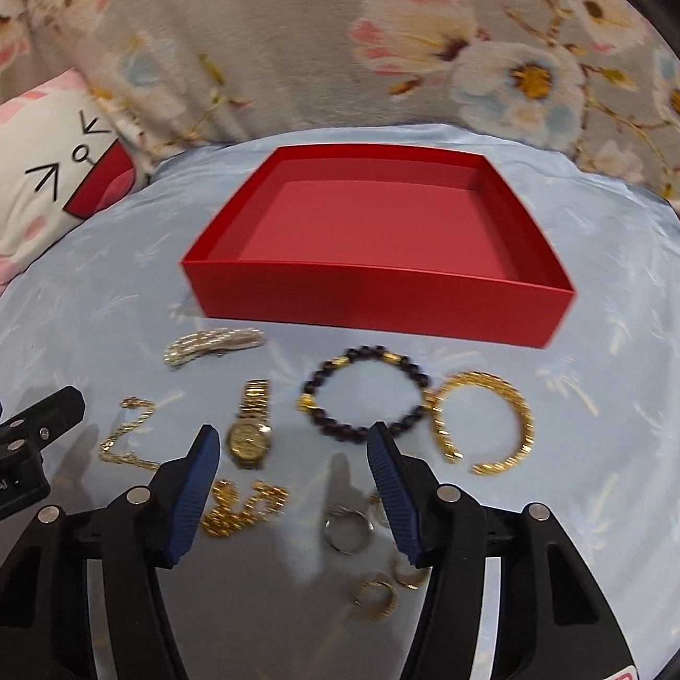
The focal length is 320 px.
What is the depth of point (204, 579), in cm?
11.6
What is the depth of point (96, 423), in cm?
17.7
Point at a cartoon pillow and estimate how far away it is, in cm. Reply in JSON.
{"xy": [37, 192], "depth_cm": 33.5}
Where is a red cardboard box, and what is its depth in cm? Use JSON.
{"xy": [384, 237], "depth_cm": 25.9}
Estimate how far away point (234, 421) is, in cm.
16.8
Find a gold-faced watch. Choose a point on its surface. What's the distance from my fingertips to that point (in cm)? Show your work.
Where the fingertips would meet: at (296, 441), depth ~ 12.9 cm
Gold-faced watch: at (250, 433), depth ~ 15.0 cm
Ahead = object depth - fingertip depth = 15.0 - 12.9 = 2.1 cm
Right of the fingertips ~ -2.2 cm
Down from the fingertips ~ 0.2 cm
Straight-line distance = sqrt(ahead**2 + right**2 + down**2) = sqrt(2.1**2 + (-2.2)**2 + 0.2**2) = 3.0 cm
